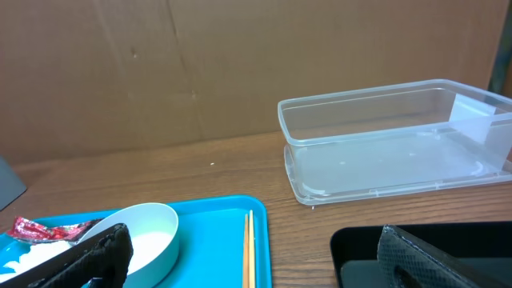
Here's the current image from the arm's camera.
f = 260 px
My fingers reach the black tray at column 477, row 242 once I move 22.1 cm right, 12.5 cm down and 12.1 cm forward.
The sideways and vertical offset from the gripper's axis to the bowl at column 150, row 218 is 14.4 cm left and 17.2 cm down.
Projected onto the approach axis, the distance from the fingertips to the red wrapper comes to 20.7 cm.
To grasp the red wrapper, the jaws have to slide left.
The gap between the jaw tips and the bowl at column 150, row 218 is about 30.6 cm.
